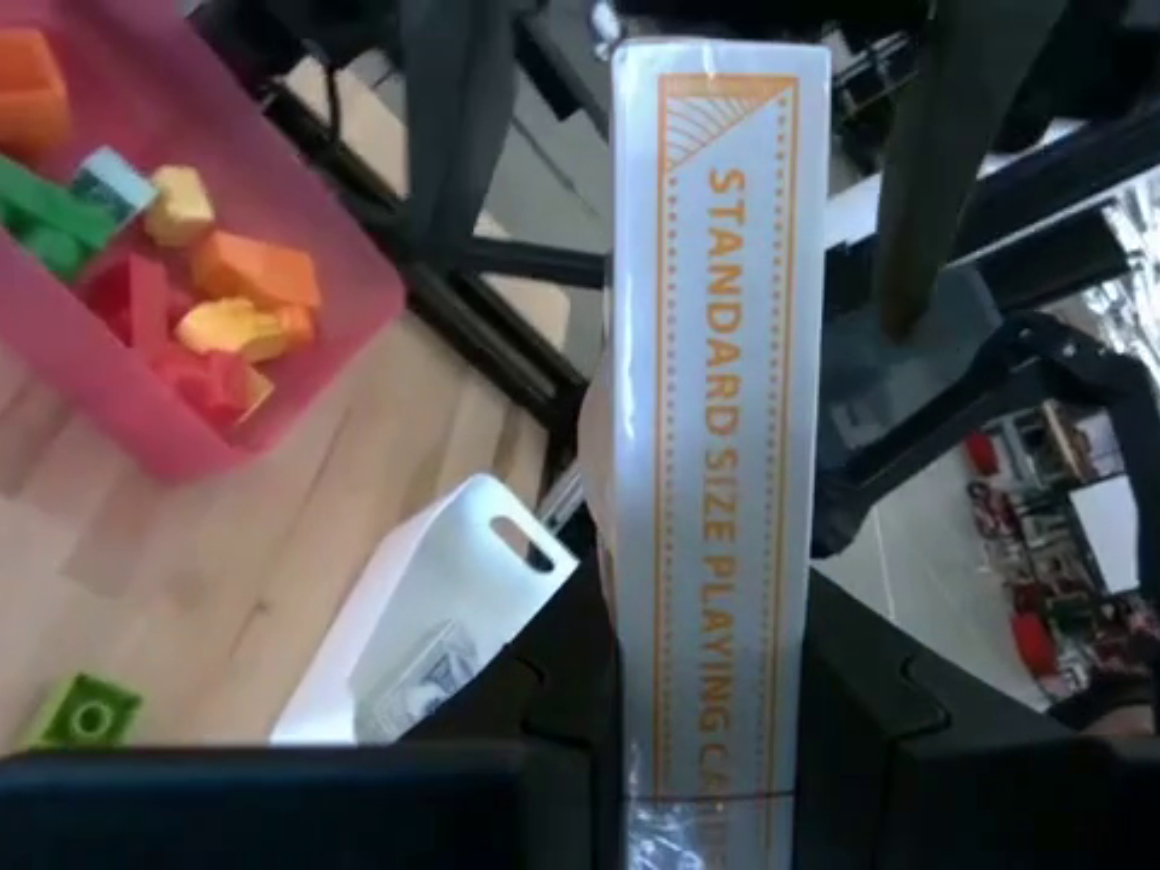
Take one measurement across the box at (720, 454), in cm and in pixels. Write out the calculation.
Real size ≈ 1.8 cm
Endpoints: (616, 453), (814, 455)
Size in the image = √((814 − 616)² + (455 − 453)²) = 198 px
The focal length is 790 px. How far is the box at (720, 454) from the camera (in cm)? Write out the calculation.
Distance from the camera = focal length × real size ÷ size in the image = 790 × 1.8 ÷ 198 = 7.2 cm
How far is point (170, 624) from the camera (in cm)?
37.3
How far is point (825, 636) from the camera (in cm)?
7.7
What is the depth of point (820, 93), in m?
0.067
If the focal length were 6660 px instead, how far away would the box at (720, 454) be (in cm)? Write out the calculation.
Distance from the camera = focal length × real size ÷ size in the image = 6660 × 1.8 ÷ 198 = 60.5 cm
